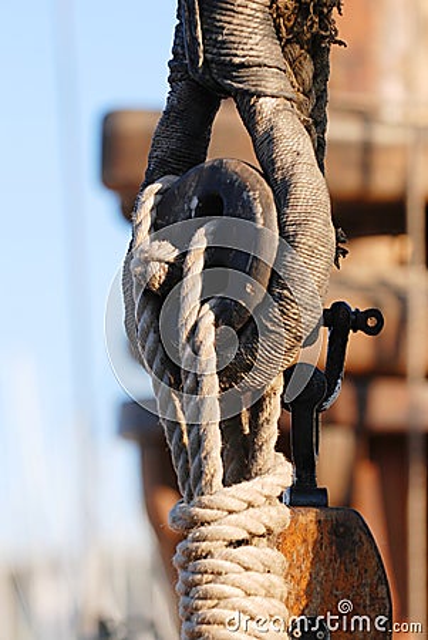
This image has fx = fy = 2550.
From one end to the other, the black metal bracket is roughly 0.17 metres.
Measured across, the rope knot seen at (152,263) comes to 0.04 metres.
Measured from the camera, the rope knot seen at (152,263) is 1.92 metres away.
